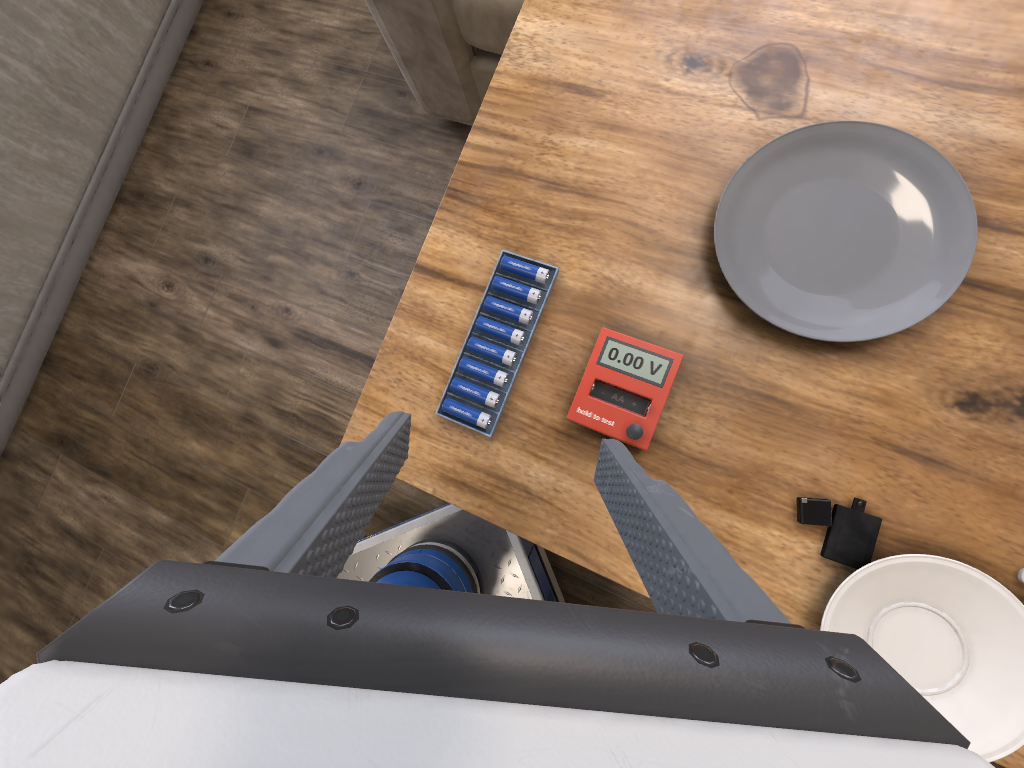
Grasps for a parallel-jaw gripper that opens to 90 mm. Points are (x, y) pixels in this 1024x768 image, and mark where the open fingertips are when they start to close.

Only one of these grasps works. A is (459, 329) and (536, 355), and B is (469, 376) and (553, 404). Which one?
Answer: A

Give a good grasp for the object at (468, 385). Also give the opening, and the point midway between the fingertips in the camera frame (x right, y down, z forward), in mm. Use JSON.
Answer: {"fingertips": [[458, 327], [537, 356]], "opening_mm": 87, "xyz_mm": [-15, -43, 405]}

